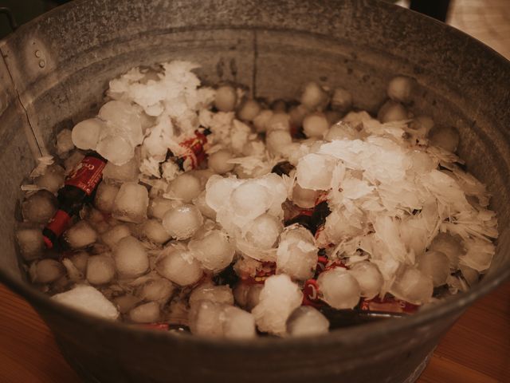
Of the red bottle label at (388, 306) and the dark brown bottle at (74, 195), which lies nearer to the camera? The red bottle label
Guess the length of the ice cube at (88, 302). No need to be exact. 80 mm
